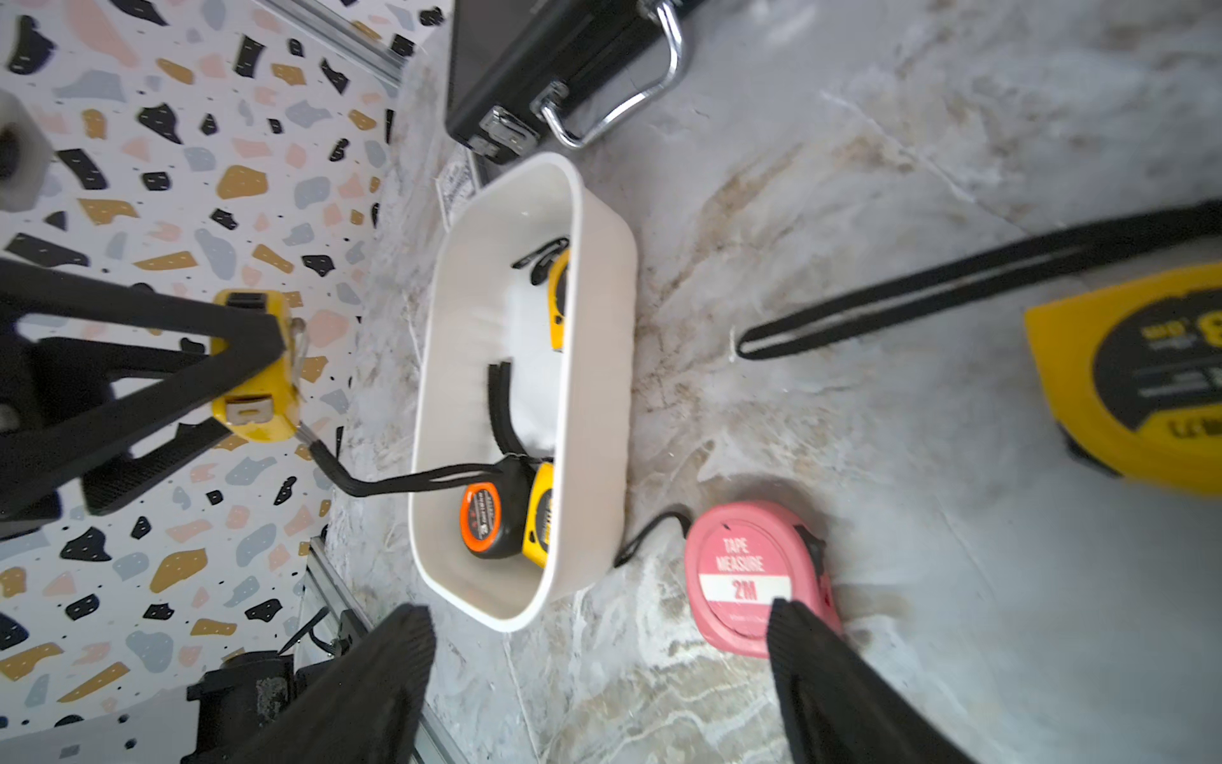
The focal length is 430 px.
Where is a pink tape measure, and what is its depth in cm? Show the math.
Location: (753, 558)
Opposite edges: (688, 594), (824, 563)
Span in pixels = √((824 − 688)² + (594 − 563)²) = 139 px
Physical span ≈ 5.9 cm
Depth = focal length × physical span / span in pixels = 430 × 5.9 / 139 = 18.3 cm
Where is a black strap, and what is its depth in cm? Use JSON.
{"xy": [1071, 250], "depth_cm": 13.8}
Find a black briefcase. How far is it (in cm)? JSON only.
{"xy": [536, 54], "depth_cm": 28.6}
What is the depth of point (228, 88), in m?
0.580
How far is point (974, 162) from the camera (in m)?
0.160
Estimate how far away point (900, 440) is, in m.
0.165
